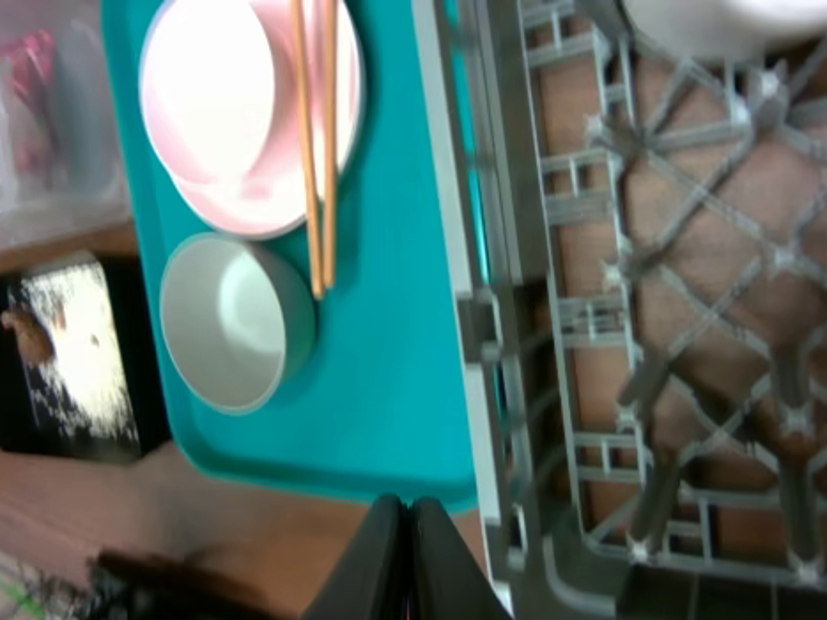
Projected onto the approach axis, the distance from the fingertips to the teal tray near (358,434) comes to 26 centimetres.
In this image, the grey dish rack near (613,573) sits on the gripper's right.
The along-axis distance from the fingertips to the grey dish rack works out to 14 centimetres.
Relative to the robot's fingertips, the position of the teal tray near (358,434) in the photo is higher.
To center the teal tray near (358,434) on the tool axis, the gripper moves 3 centimetres to the left and 17 centimetres down.
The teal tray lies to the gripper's left.
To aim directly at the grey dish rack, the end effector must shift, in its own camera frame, down.
